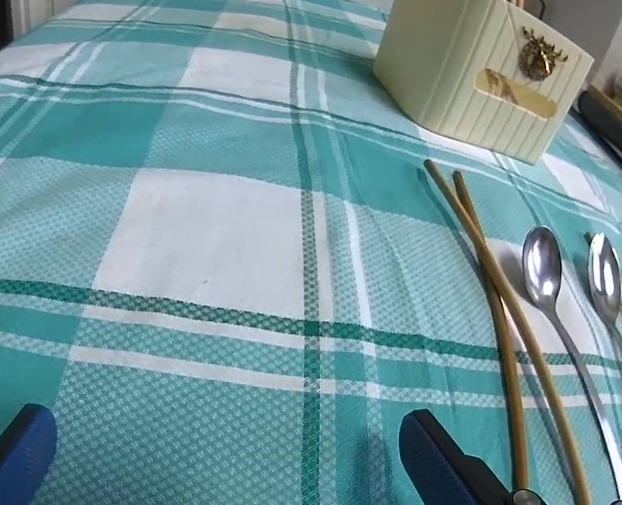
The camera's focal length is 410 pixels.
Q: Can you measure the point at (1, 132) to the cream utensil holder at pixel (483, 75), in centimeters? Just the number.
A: 32.8
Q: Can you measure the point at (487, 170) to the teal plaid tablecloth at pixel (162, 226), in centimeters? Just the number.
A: 24.4
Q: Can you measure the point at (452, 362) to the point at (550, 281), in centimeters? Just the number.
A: 9.1
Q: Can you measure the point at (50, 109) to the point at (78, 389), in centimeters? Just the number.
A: 18.3
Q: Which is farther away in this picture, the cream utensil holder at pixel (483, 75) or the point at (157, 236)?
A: cream utensil holder at pixel (483, 75)
